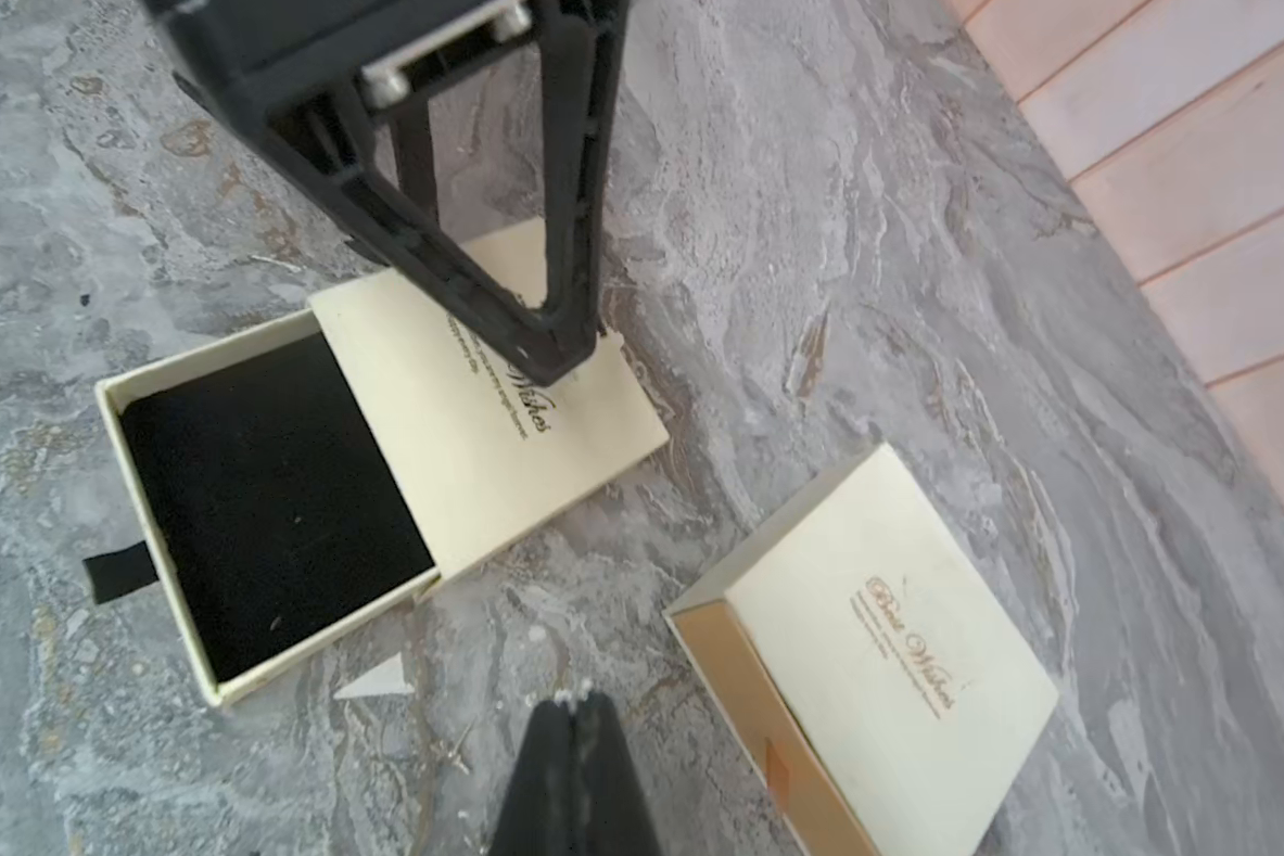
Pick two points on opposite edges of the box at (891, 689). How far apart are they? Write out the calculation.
Physical span ≈ 9.7 cm
Edges: (761, 776), (1004, 614)
Apparent span = √((1004 − 761)² + (776 − 614)²) = 292 px
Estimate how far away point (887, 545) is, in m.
0.236
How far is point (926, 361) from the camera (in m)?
0.339
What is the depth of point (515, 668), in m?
0.209
